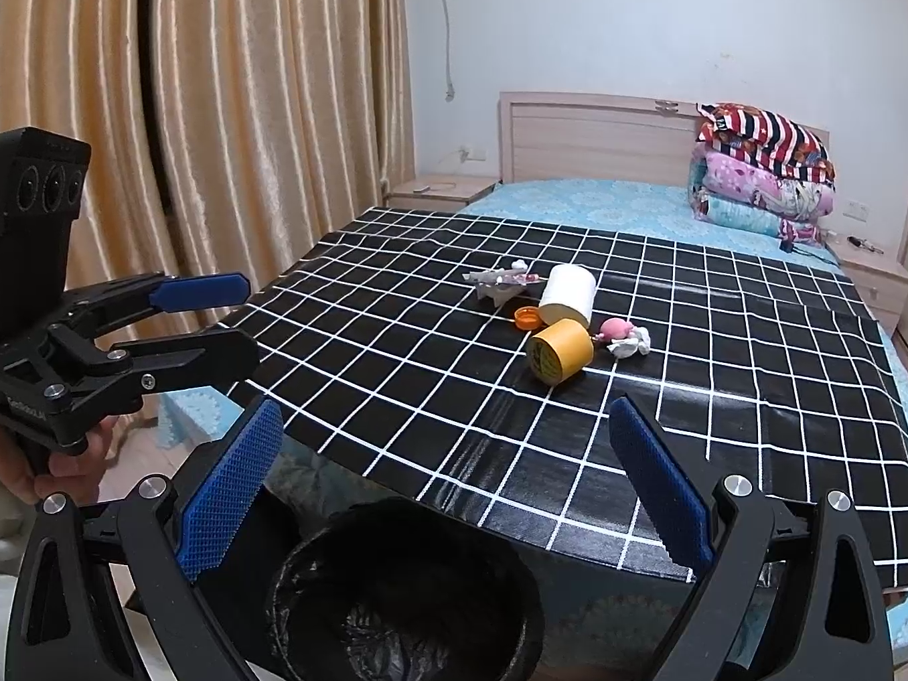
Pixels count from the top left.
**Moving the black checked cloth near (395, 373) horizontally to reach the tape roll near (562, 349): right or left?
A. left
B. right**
B.

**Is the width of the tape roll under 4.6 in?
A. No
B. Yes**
B.

